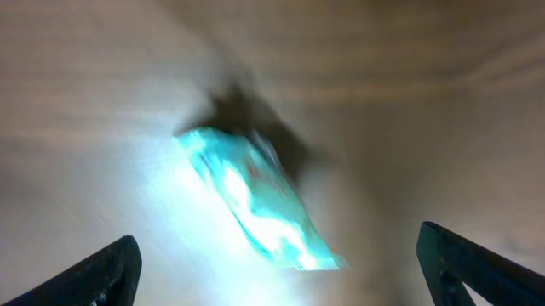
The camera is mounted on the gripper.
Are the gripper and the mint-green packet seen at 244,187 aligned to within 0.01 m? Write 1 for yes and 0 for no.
0
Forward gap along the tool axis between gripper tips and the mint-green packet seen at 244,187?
The mint-green packet seen at 244,187: 2.7 in.
